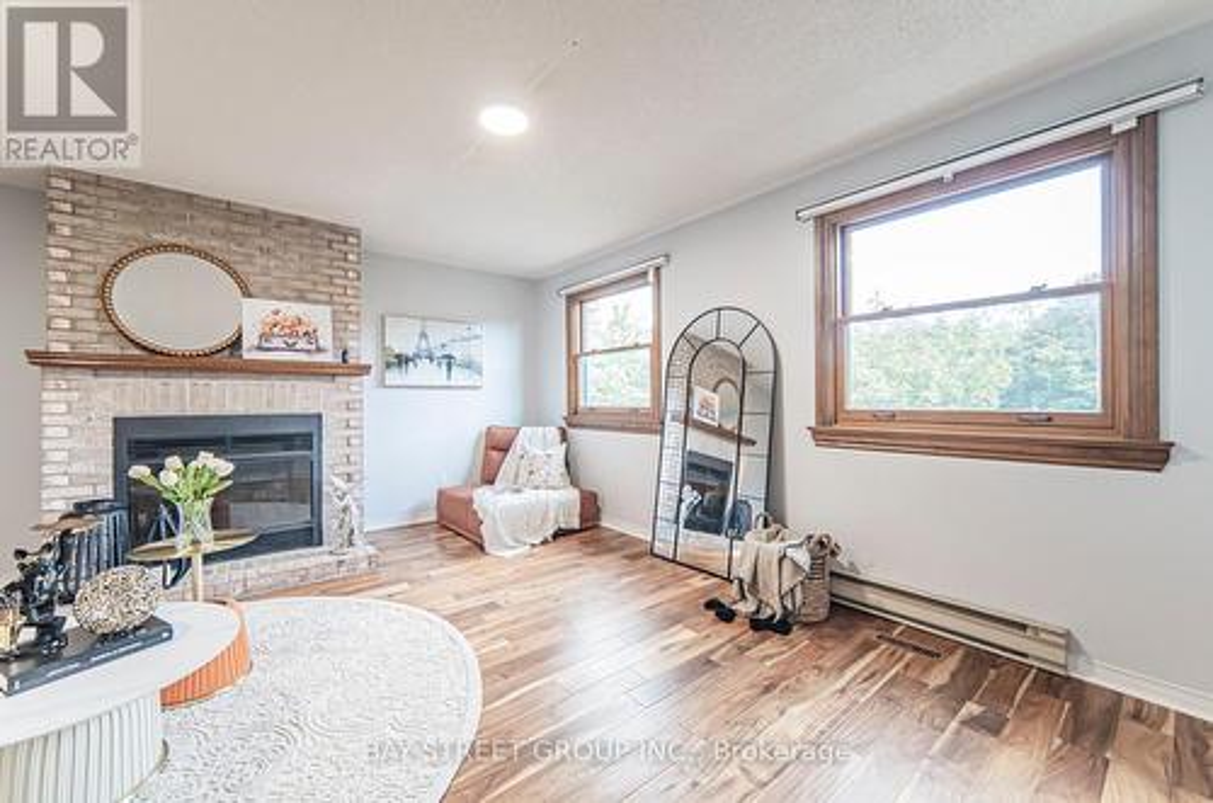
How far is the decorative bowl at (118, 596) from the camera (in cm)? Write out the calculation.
Edges: (73, 600), (163, 600)
Physical size ≈ 27.2 cm
Size in pixels = 163 - 73 = 90 px
Focal length ≈ 490 px
Distance = focal length × physical size / size in pixels = 490 × 27.2 / 90 = 148.1 cm
